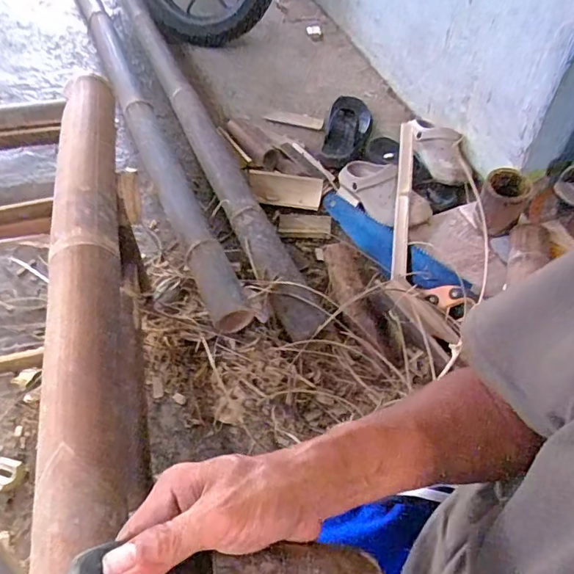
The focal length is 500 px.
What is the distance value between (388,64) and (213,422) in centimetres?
108.9

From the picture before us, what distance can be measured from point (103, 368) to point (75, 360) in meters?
0.03

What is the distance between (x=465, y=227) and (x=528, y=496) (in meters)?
0.78

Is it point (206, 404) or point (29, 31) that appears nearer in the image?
point (206, 404)

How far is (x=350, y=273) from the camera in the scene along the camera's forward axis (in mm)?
968

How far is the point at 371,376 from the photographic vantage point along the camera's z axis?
84.8 cm

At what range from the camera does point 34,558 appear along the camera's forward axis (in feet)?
1.31

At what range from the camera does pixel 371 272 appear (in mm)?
989

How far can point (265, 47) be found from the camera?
146.7 cm

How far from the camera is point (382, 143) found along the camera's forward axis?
3.985 ft

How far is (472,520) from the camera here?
449 millimetres

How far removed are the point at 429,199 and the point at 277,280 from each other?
1.367 feet

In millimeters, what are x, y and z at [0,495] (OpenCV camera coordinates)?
(-440, 319, 765)

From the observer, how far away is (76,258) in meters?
0.56

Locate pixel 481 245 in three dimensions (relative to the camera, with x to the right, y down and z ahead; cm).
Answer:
(38.9, -8.3, 99.5)

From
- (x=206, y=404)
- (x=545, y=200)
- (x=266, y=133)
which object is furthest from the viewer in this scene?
(x=266, y=133)

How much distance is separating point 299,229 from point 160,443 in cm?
51.2

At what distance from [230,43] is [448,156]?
2.557 feet

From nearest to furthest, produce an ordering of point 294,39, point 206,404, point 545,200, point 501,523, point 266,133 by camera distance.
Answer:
1. point 501,523
2. point 206,404
3. point 545,200
4. point 266,133
5. point 294,39

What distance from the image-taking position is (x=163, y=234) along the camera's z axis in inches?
42.84

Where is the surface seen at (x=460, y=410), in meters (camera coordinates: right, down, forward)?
(0.131, 0.093, 0.377)

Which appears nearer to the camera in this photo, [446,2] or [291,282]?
[291,282]

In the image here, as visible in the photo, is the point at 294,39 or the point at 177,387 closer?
the point at 177,387
